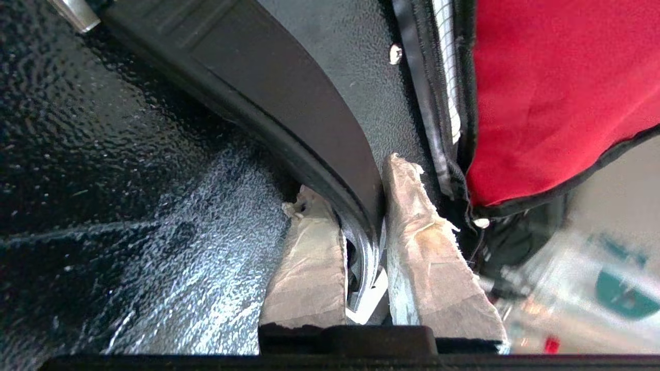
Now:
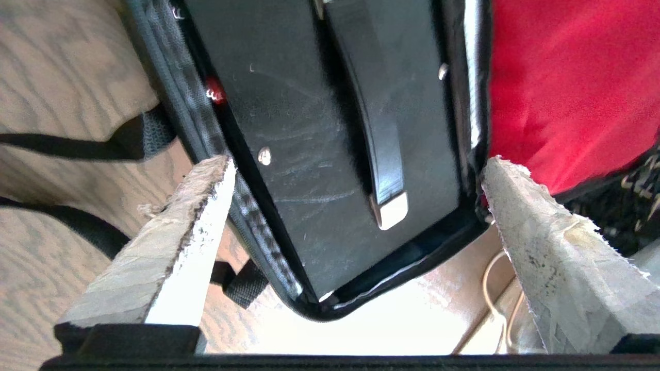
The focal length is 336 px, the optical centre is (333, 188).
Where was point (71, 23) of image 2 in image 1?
out of view
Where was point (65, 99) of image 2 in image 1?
out of view
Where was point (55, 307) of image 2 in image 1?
out of view
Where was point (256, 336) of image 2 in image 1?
out of view
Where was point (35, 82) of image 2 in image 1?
out of view
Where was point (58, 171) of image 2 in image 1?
out of view
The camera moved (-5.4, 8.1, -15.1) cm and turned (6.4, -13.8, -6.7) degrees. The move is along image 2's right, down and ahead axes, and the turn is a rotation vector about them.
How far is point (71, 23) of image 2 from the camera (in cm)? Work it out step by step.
Match in image 1: out of view, so can't triangulate
Estimated depth ≈ 24.9 cm
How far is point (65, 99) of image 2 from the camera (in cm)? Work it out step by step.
Match in image 1: out of view, so can't triangulate
Estimated depth ≈ 26.1 cm
